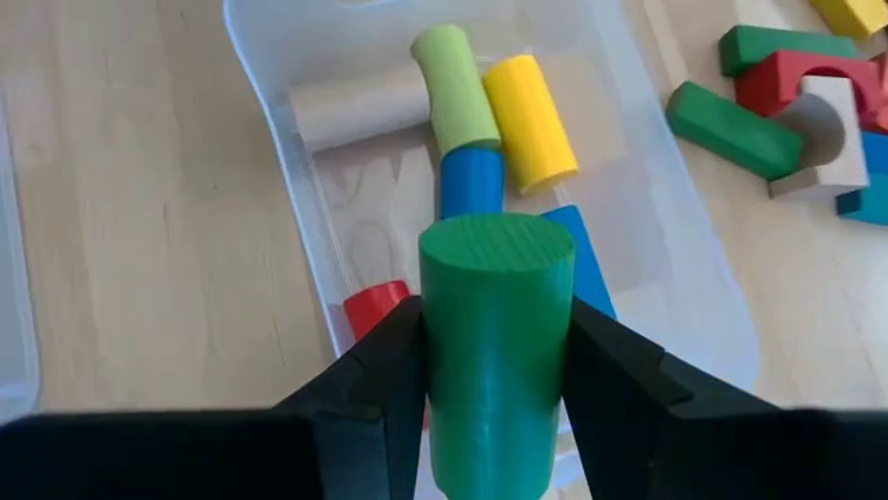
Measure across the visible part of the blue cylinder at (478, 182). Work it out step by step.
Physical size ≈ 2.9 cm
Opposite edges: (440, 182), (502, 182)
Apparent size = 502 − 440 = 62 px
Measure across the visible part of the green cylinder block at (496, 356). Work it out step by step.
Physical size ≈ 2.5 cm
Opposite edges: (429, 356), (564, 356)
Apparent size = 564 − 429 = 135 px
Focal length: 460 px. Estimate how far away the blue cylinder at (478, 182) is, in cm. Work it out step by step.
Distance = focal length × physical size ÷ apparent size = 460 × 2.9 ÷ 62 = 21.5 cm
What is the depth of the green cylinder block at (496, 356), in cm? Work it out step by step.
Distance = focal length × physical size ÷ apparent size = 460 × 2.5 ÷ 135 = 8.5 cm
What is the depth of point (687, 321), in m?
0.239
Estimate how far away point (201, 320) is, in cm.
20.8
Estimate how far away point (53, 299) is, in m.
0.201
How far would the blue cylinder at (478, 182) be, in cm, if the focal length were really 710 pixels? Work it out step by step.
Distance = focal length × physical size ÷ apparent size = 710 × 2.9 ÷ 62 = 33.2 cm
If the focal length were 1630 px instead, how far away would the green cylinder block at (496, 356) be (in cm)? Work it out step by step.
Distance = focal length × physical size ÷ apparent size = 1630 × 2.5 ÷ 135 = 30.2 cm
